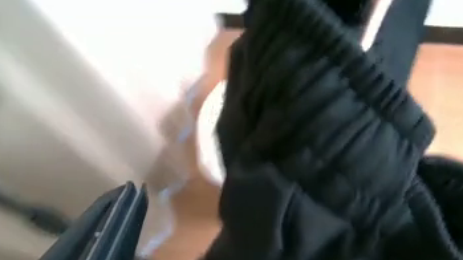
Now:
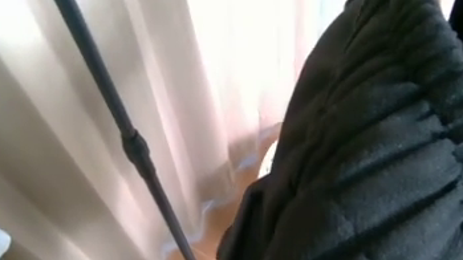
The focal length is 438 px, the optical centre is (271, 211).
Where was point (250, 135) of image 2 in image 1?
[176, 105]
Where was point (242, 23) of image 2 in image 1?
out of view
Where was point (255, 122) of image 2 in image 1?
[176, 92]
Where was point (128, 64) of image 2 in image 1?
[1, 104]
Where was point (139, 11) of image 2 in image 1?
out of view
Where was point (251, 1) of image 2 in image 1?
out of view
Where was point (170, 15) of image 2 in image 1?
[22, 26]
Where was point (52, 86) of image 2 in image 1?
out of view
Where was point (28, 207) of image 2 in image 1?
out of view
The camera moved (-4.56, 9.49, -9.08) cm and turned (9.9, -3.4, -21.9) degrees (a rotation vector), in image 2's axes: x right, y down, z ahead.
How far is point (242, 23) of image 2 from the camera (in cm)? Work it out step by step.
In image 1: out of view, so can't triangulate
Estimated depth ~ 113.1 cm
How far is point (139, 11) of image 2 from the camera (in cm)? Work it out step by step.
In image 1: out of view, so can't triangulate
Estimated depth ~ 81.8 cm
